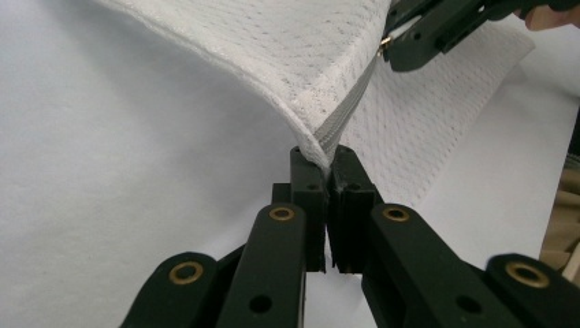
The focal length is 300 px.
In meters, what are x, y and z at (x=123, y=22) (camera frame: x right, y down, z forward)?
(-0.067, -0.057, 0.119)

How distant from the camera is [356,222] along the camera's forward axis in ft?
0.249

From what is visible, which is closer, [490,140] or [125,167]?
[125,167]

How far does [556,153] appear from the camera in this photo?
23.1 cm

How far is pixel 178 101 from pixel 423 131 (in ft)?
0.441

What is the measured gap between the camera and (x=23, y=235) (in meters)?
0.089

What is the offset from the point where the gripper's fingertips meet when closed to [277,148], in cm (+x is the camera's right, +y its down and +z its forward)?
(-1.6, -0.9, 1.9)

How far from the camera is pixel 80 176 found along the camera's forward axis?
99mm

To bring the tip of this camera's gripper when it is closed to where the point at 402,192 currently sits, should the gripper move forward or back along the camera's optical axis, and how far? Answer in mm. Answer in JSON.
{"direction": "forward", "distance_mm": 40}

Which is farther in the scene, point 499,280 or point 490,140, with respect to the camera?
point 490,140

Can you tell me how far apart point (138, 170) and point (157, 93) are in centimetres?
3.2

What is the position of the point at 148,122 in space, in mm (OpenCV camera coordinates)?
(-54, -16, 112)

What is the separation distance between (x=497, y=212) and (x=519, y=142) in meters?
0.068

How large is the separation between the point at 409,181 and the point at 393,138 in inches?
0.95

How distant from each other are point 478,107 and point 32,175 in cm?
24.2

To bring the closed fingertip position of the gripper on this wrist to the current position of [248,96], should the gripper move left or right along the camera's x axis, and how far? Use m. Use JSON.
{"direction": "left", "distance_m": 0.028}

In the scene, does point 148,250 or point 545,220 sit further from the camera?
point 545,220

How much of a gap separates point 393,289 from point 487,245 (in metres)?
0.140

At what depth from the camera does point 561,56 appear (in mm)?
282

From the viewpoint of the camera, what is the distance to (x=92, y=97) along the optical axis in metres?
0.107

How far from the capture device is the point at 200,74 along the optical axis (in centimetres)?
12.5

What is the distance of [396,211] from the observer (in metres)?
0.071

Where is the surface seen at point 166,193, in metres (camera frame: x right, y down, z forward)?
(-0.045, 0.011, 0.108)

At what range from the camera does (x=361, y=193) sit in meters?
0.075

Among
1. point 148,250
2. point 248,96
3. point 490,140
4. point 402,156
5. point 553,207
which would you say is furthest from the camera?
point 553,207

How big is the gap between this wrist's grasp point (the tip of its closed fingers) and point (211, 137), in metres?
0.045

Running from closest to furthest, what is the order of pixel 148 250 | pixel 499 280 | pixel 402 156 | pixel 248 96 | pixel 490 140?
pixel 499 280 < pixel 148 250 < pixel 248 96 < pixel 402 156 < pixel 490 140
